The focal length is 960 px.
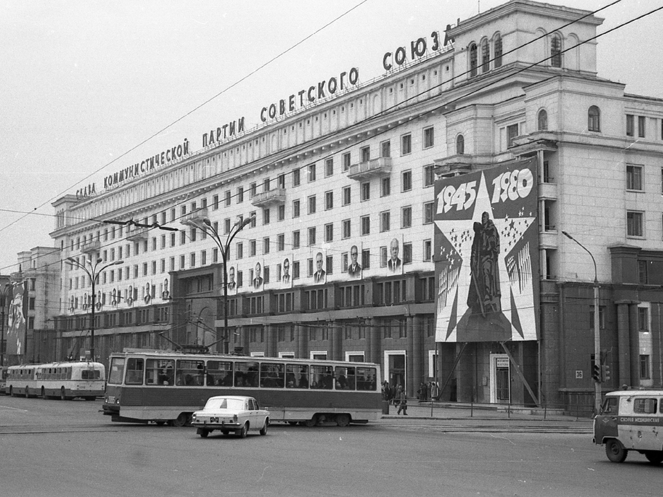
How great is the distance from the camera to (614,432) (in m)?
22.4

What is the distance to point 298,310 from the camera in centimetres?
6984

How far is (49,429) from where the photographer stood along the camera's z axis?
29376 millimetres

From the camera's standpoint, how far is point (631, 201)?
53.3 metres

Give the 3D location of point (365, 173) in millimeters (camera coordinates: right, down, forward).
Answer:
(2202, -4823, 62245)

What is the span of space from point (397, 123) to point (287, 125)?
13919 millimetres

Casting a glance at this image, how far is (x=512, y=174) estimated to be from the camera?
50.9 meters

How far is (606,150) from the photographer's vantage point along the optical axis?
5216 centimetres

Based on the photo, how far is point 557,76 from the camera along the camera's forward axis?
49.4m

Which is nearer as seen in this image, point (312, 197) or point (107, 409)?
point (107, 409)

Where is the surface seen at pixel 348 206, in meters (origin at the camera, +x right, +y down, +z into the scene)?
(1.14, -2.85, 65.54)

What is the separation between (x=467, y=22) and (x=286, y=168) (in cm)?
2165

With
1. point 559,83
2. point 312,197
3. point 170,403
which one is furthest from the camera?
point 312,197

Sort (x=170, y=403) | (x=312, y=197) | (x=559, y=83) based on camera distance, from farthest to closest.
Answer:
1. (x=312, y=197)
2. (x=559, y=83)
3. (x=170, y=403)

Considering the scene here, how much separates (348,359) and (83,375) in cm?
1723

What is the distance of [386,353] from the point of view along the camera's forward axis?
61.0 meters

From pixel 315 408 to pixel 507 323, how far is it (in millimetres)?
18352

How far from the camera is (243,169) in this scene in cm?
7693

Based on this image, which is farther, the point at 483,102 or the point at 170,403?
the point at 483,102

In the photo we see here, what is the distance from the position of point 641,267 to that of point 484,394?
11106mm

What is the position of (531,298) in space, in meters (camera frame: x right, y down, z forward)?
(10.27, 2.58, 49.63)

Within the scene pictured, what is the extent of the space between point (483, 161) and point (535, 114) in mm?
4322

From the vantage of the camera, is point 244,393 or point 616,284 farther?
point 616,284
